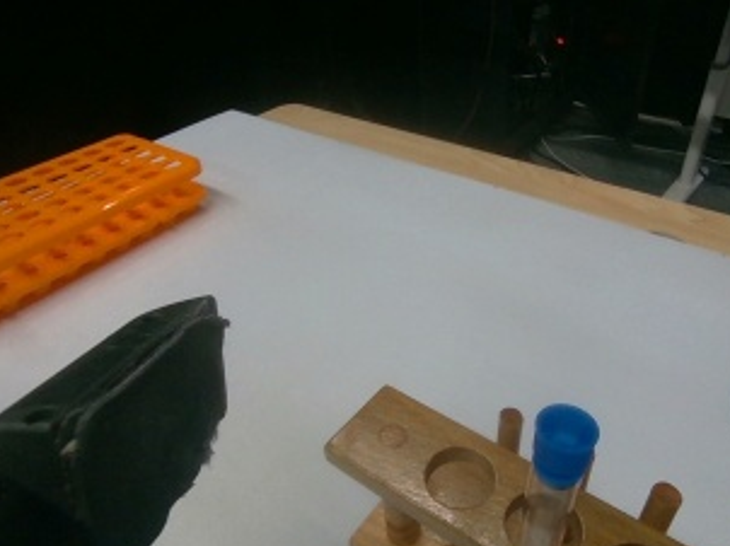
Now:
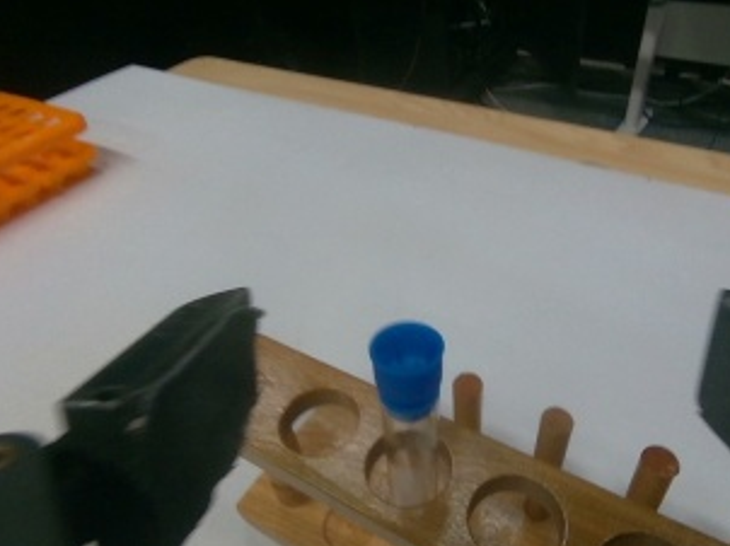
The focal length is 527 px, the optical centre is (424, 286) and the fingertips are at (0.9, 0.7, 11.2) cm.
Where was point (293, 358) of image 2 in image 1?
[430, 416]
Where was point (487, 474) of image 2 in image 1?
[615, 541]
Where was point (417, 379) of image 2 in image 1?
[576, 457]
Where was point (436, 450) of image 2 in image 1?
[569, 514]
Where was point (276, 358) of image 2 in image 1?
[413, 415]
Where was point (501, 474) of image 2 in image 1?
[628, 542]
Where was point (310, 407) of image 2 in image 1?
[445, 462]
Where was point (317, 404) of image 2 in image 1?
[452, 460]
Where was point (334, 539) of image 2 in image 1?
out of view
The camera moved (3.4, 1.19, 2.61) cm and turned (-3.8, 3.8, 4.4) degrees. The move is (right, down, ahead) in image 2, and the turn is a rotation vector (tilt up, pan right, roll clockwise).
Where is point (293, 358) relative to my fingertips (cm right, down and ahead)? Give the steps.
Same point in image 1: (430, 416)
Lens distortion: small
Without the rotation = (430, 416) rotated by (3.8, -3.8, -4.4) degrees = (404, 380)
Disparity in x = 404 − 293 = 111 px
Pixels from centre = 404 − 424 = -20 px
Depth = (focal length × move right − pixels from centre × move ahead) ÷ disparity = (527 × 3.4 − (-20) × 2.61) ÷ 111 = (1791.8 − (-52.2)) ÷ 111 = 1844 ÷ 111 = 16.6 cm
Right of the camera = (x − centre x) × depth ÷ focal length = (293 − 424) × 16.6 ÷ 527 = -4.1 cm
Down from the camera = (y − centre y) × depth ÷ focal length = (358 − 286) × 16.6 ÷ 527 = 2.3 cm
Offset = (right, down, depth) − fingertips = (-4.1, 2.3, 16.6) − (0.9, 0.7, 11.2) = (-5.0, 1.6, 5.4) cm
Between the fingers? no
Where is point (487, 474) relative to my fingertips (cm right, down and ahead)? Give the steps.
Same point in image 1: (615, 541)
Lens distortion: small
Without the rotation = (615, 541) rotated by (3.8, -3.8, -4.4) degrees = (588, 481)
Disparity in x = 588 − 487 = 101 px
Pixels from centre = 588 − 424 = 164 px
Depth = (focal length × move right − pixels from centre × move ahead) ÷ disparity = (527 × 3.4 − 164 × 2.61) ÷ 101 = (1791.8 − 428.04) ÷ 101 = 1363.76 ÷ 101 = 13.5 cm
Right of the camera = (x − centre x) × depth ÷ focal length = (487 − 424) × 13.5 ÷ 527 = 1.6 cm
Down from the camera = (y − centre y) × depth ÷ focal length = (474 − 286) × 13.5 ÷ 527 = 4.8 cm
Offset = (right, down, depth) − fingertips = (1.6, 4.8, 13.5) − (0.9, 0.7, 11.2) = (0.7, 4.1, 2.3) cm
Between the fingers? no
